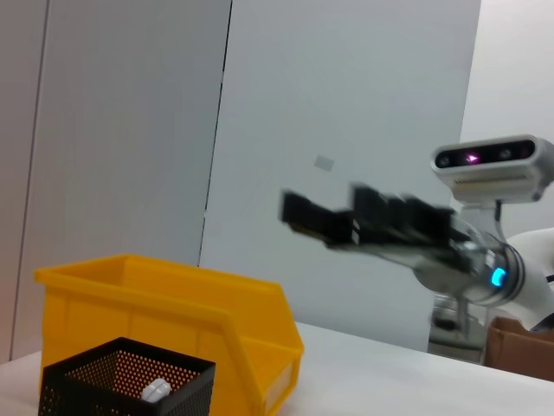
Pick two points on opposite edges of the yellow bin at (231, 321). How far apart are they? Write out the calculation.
Actual size ~ 24.0 cm
Opposite edges: (45, 308), (300, 361)
Apparent size = sqrt((300 - 45)**2 + (361 - 308)**2) = 260 px
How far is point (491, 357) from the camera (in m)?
2.429
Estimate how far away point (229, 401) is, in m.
0.418
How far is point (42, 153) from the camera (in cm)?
56.0
